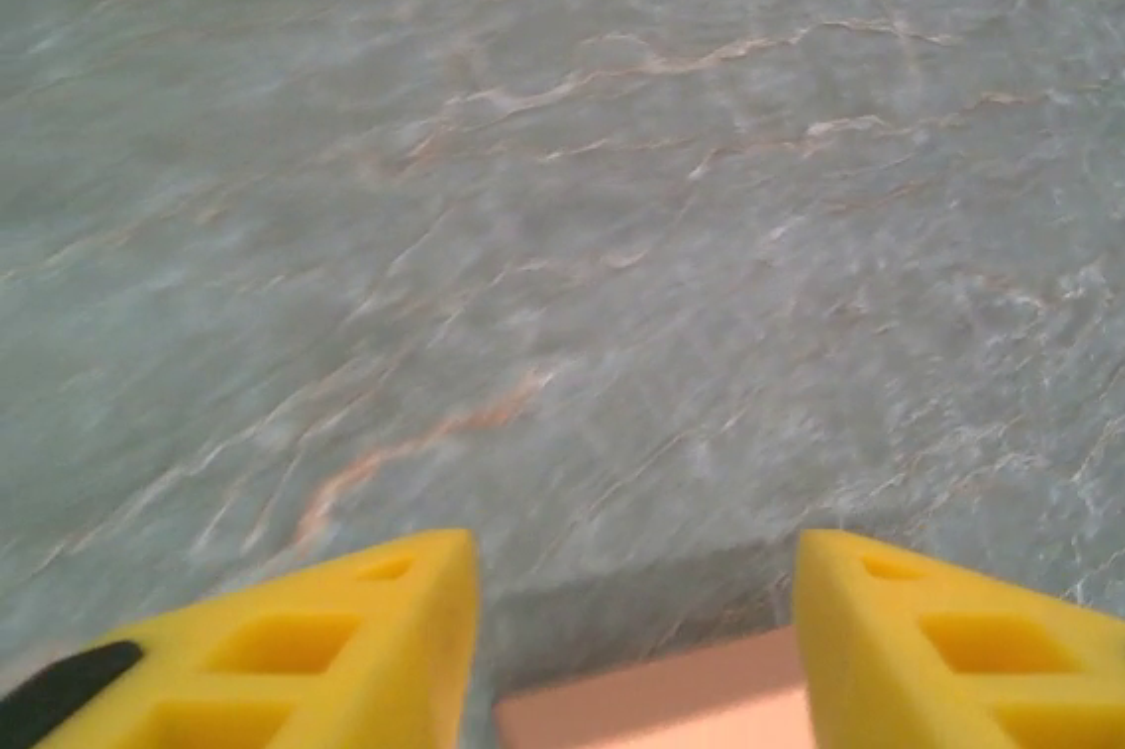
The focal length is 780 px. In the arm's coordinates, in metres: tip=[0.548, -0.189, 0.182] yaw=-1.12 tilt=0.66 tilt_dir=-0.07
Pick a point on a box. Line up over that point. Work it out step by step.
Box: pixel (654, 718)
Going straight down, the gripper lands at: (455, 445)
Error right in the picture: about 0.052 m
Error up in the picture: about -0.078 m
Picture right, in the arm's axes = (cos(yaw), sin(yaw)) = (cos(-1.12), sin(-1.12)) = (0.436, -0.900)
Picture up, in the arm's axes = (-sin(yaw), cos(yaw)) = (0.900, 0.436)
Move = error right * picture right + error up * picture up = 0.052 * (0.436, -0.900) + (-0.078) * (0.900, 0.436) = (-0.048, -0.081) m
Goal = tip + move = (0.548, -0.189) + (-0.048, -0.081) = (0.500, -0.270) m
Distance to move = sqrt((-0.048)^2 + (-0.081)^2) = 0.094 m
Lined up before the move (within 0.02 m)? 0.094 >= 0.02, so no
